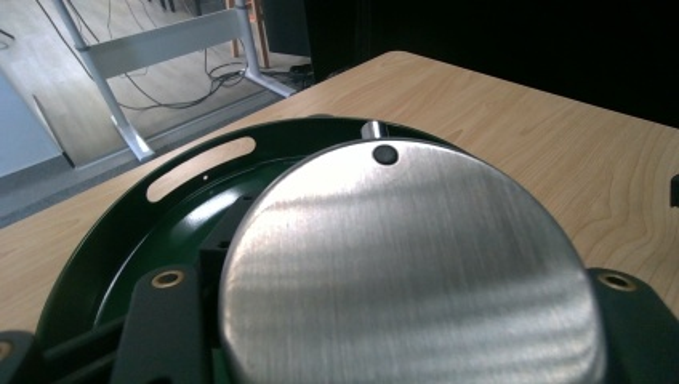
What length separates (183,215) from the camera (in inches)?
12.06

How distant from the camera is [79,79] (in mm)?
2223

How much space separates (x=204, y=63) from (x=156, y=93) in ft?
1.49

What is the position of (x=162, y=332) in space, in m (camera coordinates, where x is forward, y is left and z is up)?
(0.061, 0.031, -0.025)

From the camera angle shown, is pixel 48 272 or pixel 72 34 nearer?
pixel 48 272

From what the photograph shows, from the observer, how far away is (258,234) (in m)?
0.07

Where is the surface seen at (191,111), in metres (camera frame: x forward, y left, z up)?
(1.821, 0.772, 0.424)

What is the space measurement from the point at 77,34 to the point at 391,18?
124.5cm

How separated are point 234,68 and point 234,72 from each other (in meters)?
0.08

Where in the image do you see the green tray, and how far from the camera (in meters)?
[103, 232], 0.245 meters

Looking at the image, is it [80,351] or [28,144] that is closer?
[80,351]

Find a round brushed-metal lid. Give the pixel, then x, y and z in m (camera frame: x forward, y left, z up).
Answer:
(409, 264), at (0.065, -0.013, -0.014)

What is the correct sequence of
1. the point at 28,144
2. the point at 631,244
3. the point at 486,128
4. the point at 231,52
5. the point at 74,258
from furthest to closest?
the point at 231,52 > the point at 28,144 > the point at 486,128 > the point at 631,244 > the point at 74,258

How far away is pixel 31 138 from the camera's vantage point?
1358 millimetres

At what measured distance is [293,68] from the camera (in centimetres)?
214.6

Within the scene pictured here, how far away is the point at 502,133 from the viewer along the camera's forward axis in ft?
1.26

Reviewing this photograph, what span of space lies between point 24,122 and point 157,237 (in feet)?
4.95

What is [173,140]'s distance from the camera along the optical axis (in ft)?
5.35

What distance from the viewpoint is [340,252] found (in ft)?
0.22
